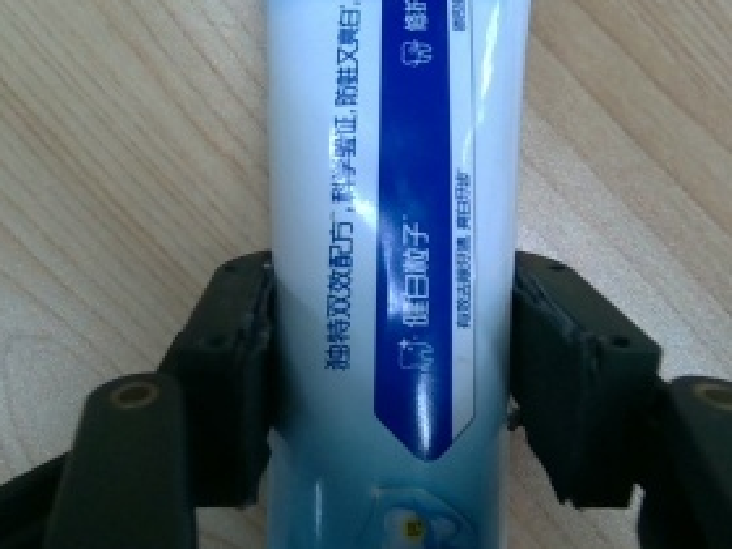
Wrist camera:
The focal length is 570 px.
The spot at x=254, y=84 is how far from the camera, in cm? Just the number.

11.7

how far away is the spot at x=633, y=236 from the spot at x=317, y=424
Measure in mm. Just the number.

77

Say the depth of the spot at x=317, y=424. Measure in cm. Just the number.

7.3

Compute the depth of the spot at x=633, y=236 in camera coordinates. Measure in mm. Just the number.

115

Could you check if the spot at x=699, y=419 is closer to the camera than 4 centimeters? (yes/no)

No

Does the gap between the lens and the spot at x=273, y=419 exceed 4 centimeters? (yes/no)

Yes

